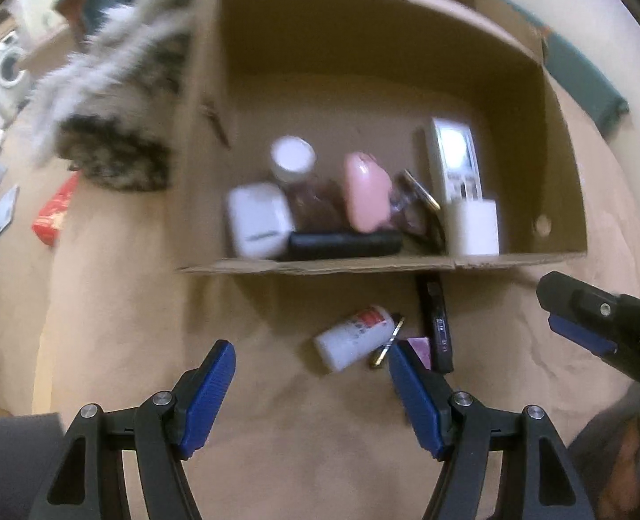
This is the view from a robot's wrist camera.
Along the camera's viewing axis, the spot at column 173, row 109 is 17 centimetres out.
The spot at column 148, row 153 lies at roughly 18 centimetres from the camera.
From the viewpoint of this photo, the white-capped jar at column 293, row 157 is 16 centimetres away.
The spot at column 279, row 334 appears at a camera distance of 17 centimetres.
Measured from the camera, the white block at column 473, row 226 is 18 centimetres away.
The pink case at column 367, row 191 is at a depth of 18 centimetres.
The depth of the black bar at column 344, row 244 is 18 centimetres.
